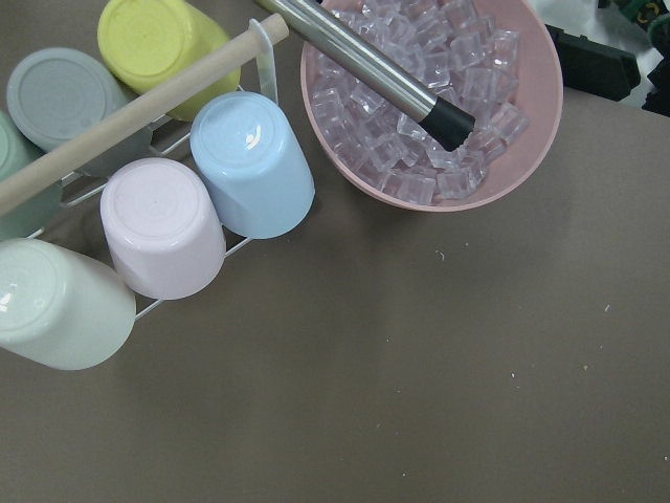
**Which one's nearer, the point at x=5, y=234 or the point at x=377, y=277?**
The point at x=5, y=234.

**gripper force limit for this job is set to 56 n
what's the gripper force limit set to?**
56 n

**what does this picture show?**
a rack of upside-down pastel cups next to a round bowl of clear cubes on a dull brown-grey surface.

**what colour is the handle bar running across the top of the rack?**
light beige

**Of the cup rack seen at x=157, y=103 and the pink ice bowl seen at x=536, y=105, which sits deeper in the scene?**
My answer is the pink ice bowl.

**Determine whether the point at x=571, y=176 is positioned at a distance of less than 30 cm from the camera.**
no

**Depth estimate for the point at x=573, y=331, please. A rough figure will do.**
Maybe 45 cm.

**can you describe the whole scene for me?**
several upside-down cups in different pastel shades sit on a white wire rack at the upper left, with a rod-like handle over them. beside it is a pink bowl full of clear ice-like cubes, with a metal stick with a black tip lying over it. the rest of the brownish-grey surface is mostly empty apart from a few tiny white specks, and some dark equipment shows in the top right corner.

